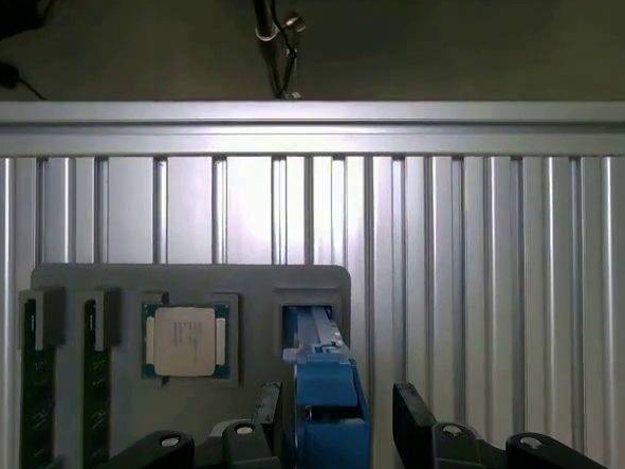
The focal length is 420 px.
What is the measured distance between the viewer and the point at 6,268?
268 millimetres

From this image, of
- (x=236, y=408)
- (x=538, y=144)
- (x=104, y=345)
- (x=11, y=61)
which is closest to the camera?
(x=104, y=345)

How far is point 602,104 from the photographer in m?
0.282

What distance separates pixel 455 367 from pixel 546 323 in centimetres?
6.8

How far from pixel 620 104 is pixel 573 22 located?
1099 millimetres

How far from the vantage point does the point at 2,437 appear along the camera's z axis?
0.871 feet

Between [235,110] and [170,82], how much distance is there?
0.939 m

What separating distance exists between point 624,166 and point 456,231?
12.5 centimetres

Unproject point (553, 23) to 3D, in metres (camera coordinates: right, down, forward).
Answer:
(0.654, -0.571, 1.126)

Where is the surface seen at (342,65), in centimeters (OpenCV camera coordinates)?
(7.7, -44.4, 108.8)

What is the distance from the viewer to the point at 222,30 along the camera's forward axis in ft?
3.622

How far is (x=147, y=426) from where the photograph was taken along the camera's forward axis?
0.852 feet

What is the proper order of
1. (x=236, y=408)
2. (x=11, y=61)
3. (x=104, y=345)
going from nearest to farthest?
(x=104, y=345), (x=236, y=408), (x=11, y=61)

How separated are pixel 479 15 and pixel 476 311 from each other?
1.108 meters

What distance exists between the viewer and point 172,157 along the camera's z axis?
0.900 feet

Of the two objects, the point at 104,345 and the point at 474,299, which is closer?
the point at 104,345

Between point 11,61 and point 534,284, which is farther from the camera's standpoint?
point 11,61

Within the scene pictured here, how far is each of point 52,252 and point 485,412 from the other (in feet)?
1.003

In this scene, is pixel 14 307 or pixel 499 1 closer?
pixel 14 307

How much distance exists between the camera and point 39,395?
0.799ft

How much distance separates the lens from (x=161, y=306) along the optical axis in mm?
253

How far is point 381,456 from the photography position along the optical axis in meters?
0.273

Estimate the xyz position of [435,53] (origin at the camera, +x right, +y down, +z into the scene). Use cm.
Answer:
(32.5, -48.0, 110.2)
